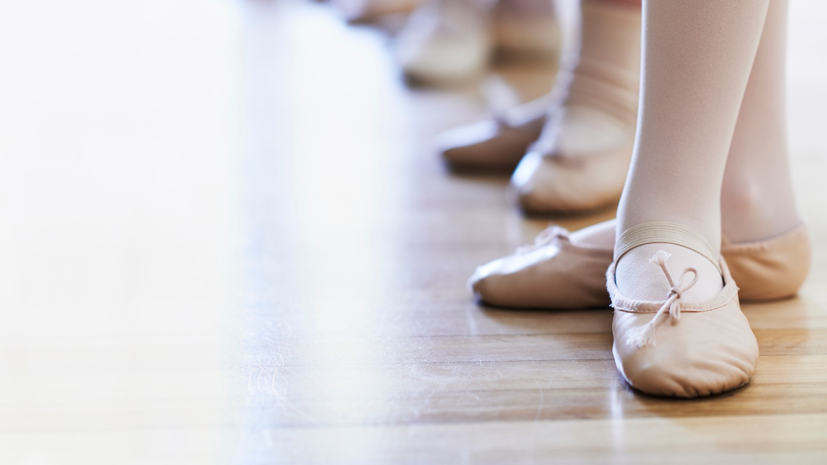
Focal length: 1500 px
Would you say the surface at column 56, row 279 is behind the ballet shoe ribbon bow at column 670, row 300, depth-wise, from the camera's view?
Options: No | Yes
Yes
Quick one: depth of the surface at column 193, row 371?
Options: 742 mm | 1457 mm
742 mm
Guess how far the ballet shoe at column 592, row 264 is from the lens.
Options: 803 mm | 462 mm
803 mm
